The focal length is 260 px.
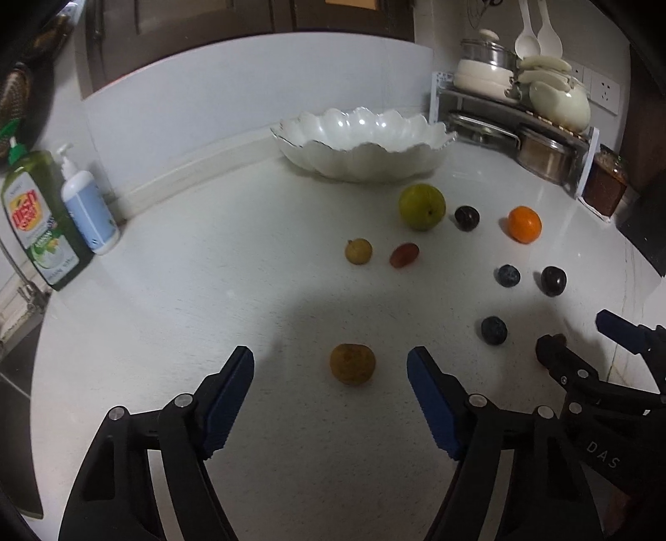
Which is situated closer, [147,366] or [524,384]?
[524,384]

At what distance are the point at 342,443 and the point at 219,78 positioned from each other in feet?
1.64

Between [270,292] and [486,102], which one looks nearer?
[270,292]

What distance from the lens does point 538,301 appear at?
6.98 inches

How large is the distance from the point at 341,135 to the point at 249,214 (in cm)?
26.9

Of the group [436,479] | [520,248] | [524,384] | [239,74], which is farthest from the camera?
[239,74]

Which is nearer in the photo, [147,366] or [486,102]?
[147,366]

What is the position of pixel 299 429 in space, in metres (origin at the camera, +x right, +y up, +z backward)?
(-0.018, -0.086, -0.132)

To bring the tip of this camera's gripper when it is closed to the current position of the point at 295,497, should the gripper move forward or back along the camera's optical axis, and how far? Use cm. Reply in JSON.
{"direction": "back", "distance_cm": 2.8}

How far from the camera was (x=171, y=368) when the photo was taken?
160 millimetres

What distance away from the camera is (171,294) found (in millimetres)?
211

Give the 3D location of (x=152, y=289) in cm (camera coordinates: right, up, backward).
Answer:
(-18.3, -0.8, -21.8)

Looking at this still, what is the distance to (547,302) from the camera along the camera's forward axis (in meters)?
0.17

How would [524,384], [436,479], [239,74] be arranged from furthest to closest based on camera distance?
1. [239,74]
2. [524,384]
3. [436,479]

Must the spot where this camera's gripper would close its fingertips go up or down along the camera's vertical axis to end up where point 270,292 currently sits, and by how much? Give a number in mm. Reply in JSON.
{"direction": "up", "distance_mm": 26}

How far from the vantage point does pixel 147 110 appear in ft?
0.86

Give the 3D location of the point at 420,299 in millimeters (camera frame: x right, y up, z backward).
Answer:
(70, -14, -191)

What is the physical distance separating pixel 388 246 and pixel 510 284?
0.12 meters

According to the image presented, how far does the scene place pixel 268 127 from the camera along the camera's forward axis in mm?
406

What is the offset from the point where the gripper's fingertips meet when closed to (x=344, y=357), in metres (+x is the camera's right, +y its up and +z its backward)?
(0.008, -0.009, -0.013)

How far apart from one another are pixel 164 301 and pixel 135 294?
51 millimetres

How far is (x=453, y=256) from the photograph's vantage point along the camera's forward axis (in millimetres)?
222

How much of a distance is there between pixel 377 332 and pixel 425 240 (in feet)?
0.39

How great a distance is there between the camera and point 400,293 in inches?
7.75

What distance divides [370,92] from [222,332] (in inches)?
22.10

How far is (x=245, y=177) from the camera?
379 mm

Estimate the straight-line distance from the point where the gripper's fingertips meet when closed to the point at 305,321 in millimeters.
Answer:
57
